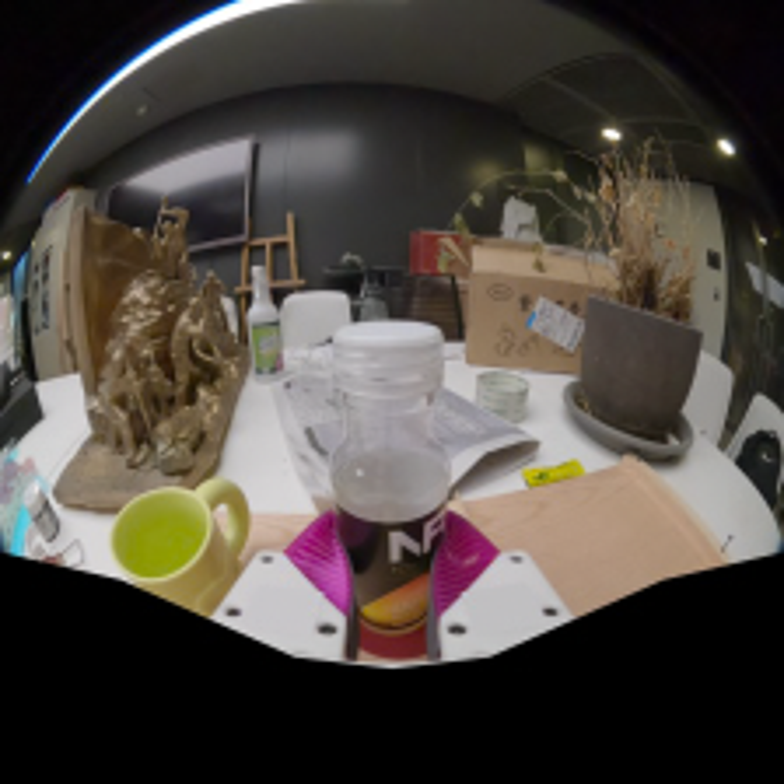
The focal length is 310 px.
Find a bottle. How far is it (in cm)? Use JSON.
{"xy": [390, 474], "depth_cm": 9.8}
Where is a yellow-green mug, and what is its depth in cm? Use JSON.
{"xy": [166, 544], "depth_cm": 14.5}
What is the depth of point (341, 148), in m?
1.717
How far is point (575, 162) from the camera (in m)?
2.135
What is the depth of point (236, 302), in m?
1.987
